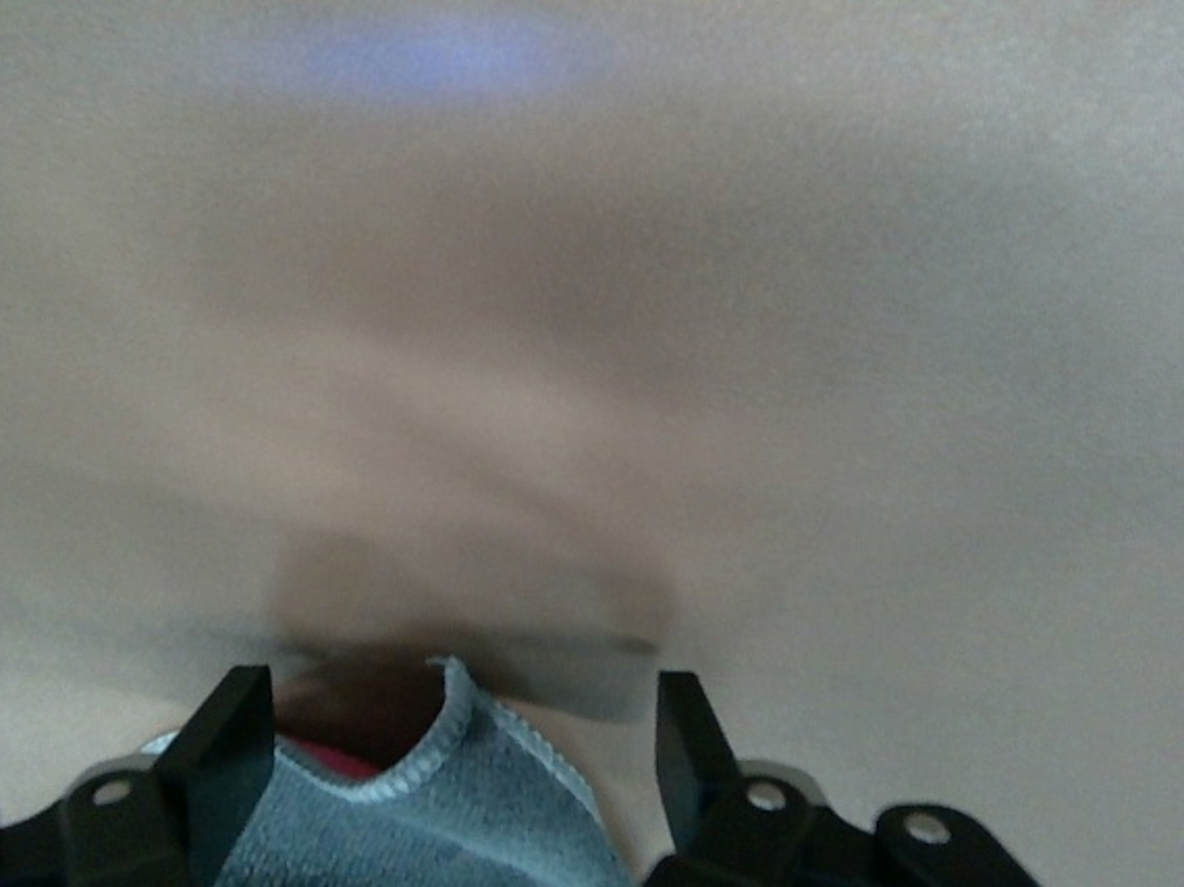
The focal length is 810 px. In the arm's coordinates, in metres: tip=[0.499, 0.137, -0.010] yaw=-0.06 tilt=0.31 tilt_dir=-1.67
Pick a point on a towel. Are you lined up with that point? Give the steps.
Towel: pixel (426, 829)
Spot straight below the gripper: (471, 698)
Offset right in the image ≈ -0.008 m
Offset up in the image ≈ -0.016 m
Image right, in the arm's axes = (cos(yaw), sin(yaw)) = (cos(-0.06), sin(-0.06)) = (0.998, -0.060)
Image up, in the arm's axes = (-sin(yaw), cos(yaw)) = (0.060, 0.998)
Move = offset right * image right + offset up * image up = -0.008 * (0.998, -0.060) + (-0.016) * (0.060, 0.998) = (-0.009, -0.015) m
Target = tip + move = (0.499, 0.137) + (-0.009, -0.015) = (0.490, 0.122) m
Distance to move = sqrt((-0.009)^2 + (-0.015)^2) = 0.017 m
Lined up (within 0.02 m)? 0.017 < 0.02, so yes
